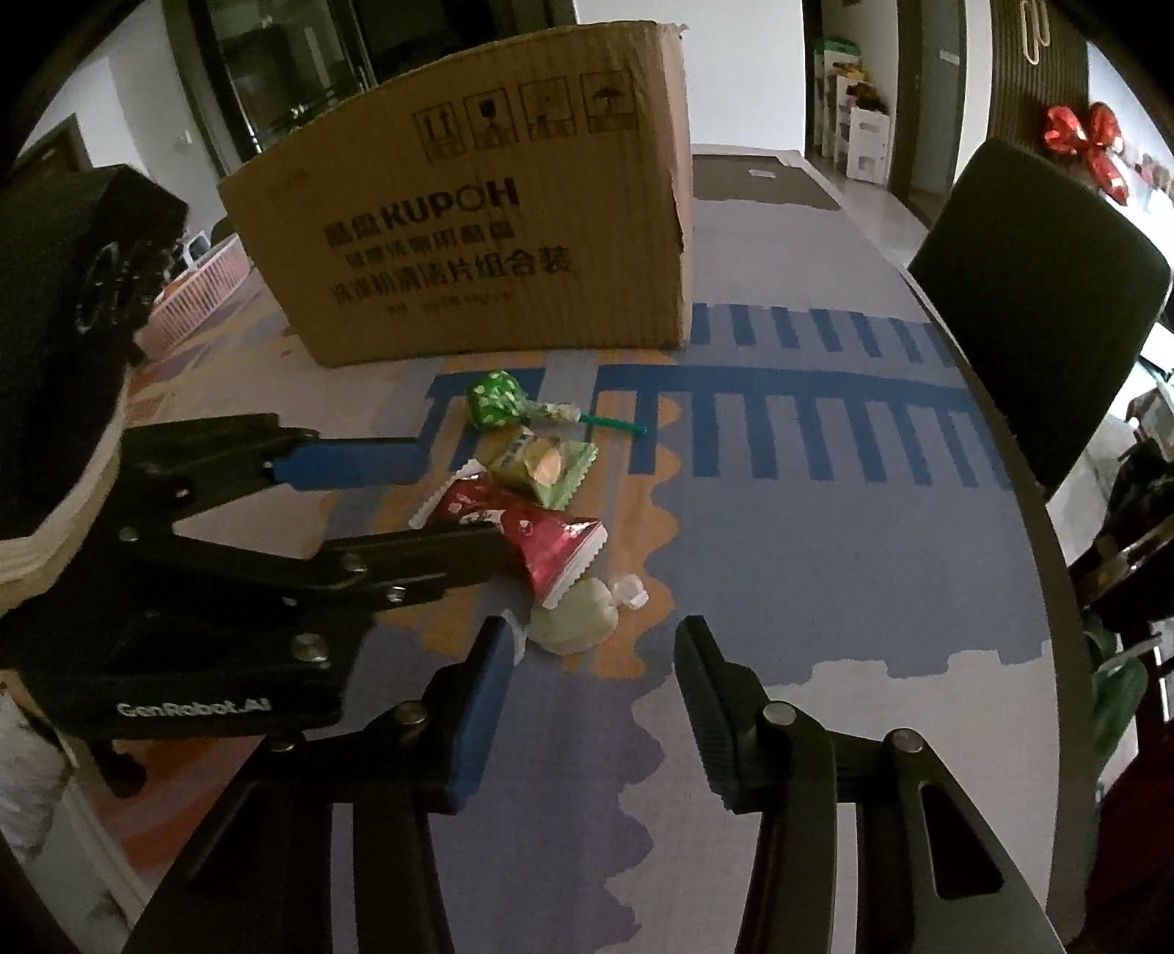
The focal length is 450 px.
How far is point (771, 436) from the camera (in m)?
0.173
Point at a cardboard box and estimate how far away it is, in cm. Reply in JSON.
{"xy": [503, 197], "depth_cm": 14.5}
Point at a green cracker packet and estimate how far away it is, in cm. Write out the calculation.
Position in the image: (548, 468)
Opposite edges: (509, 445), (581, 481)
Size in pixels = sqrt((581 - 509)**2 + (481 - 445)**2) = 80 px
True size ~ 3.1 cm
Depth = focal length * true size / size in pixels = 450 * 3.1 / 80 = 17.4 cm
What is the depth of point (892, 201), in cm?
201.8
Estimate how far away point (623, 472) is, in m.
0.173
